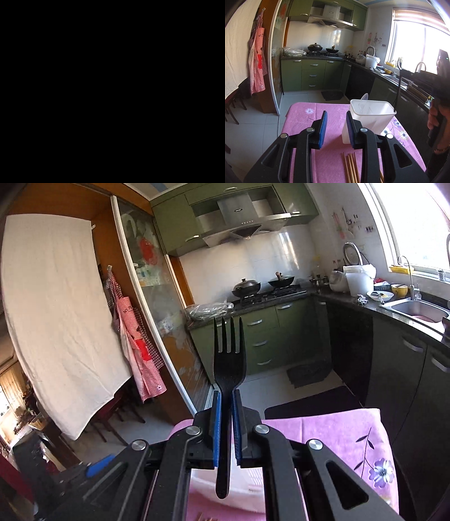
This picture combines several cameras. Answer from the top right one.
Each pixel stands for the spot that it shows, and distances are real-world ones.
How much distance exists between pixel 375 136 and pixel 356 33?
2538 mm

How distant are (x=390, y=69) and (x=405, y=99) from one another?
0.886m

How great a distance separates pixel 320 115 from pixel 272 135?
988 mm

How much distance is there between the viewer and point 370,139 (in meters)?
0.062

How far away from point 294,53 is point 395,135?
5.757 feet

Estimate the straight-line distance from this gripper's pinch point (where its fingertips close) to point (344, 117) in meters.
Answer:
0.280

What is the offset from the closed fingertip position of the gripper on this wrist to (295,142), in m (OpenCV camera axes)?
(-0.039, 0.012, -0.066)

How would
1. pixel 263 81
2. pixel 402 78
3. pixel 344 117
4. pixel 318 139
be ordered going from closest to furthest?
pixel 318 139, pixel 344 117, pixel 263 81, pixel 402 78

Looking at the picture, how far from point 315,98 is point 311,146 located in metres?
1.707

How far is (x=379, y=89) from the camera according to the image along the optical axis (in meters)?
1.031

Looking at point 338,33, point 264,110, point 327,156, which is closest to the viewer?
point 327,156

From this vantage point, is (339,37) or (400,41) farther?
(339,37)

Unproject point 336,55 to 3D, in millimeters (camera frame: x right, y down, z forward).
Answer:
(16, -859, 1909)

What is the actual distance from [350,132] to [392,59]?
185.9 cm

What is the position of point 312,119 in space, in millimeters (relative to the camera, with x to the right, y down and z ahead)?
(-104, 115, 350)

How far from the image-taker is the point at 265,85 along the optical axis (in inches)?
32.89

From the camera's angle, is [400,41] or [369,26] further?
[369,26]

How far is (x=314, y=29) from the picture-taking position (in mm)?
1606

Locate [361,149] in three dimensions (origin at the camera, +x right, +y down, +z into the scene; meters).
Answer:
(0.089, 0.207, 0.252)

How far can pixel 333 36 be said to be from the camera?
6.181 feet

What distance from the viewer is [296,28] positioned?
142.3 centimetres

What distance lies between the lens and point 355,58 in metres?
1.859

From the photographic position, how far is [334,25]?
165.7cm

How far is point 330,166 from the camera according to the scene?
0.188 meters

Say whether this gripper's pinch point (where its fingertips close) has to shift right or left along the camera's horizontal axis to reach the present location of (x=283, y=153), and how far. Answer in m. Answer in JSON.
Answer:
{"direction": "left", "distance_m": 0.042}

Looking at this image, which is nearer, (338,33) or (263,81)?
(263,81)

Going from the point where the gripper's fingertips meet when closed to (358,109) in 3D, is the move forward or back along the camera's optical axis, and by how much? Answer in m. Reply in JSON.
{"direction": "forward", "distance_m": 0.103}
